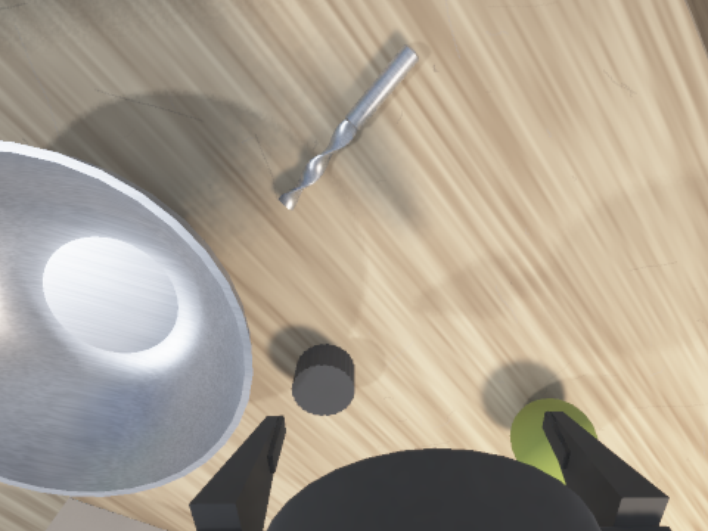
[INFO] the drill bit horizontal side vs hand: left
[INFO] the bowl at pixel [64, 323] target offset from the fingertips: 161 millimetres to the left, then 6 millimetres up, then 59 millimetres forward
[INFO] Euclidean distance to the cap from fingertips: 65 millimetres
